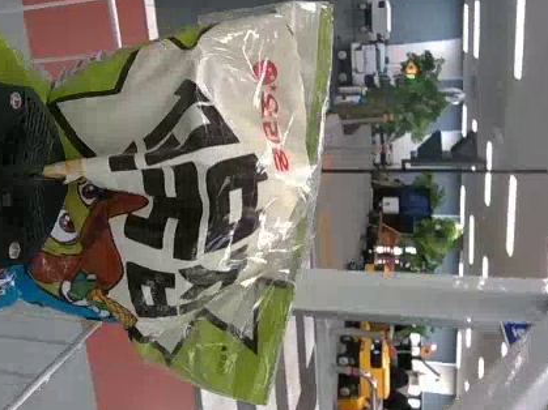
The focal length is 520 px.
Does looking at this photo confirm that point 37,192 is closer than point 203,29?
Yes

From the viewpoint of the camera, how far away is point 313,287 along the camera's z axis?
0.816ft

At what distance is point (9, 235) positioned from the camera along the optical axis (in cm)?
14.2

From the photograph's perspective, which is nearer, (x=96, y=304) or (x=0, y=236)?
(x=0, y=236)

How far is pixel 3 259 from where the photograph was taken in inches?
5.52

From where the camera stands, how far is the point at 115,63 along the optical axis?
19.1 cm

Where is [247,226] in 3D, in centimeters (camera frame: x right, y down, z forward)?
(-0.9, 0.7, 18.2)

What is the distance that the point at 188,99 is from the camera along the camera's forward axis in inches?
6.87

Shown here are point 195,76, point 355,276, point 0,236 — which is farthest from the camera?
point 355,276

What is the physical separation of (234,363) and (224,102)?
0.103 m

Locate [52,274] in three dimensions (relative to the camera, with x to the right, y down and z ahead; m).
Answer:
(-0.084, 0.027, 0.191)

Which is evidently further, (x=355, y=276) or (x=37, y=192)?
(x=355, y=276)

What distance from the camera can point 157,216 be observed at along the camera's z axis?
0.568ft

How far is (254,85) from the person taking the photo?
0.617 feet

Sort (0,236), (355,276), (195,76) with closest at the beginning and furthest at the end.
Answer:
1. (0,236)
2. (195,76)
3. (355,276)

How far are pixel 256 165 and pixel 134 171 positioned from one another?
42 mm

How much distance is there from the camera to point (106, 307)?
0.195m

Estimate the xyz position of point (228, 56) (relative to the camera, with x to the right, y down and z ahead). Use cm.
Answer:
(-1.7, -5.4, 18.4)

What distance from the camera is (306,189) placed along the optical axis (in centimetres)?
19.3

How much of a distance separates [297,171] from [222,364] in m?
0.083

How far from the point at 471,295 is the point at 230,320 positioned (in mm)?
111

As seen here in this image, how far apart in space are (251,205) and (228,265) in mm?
24
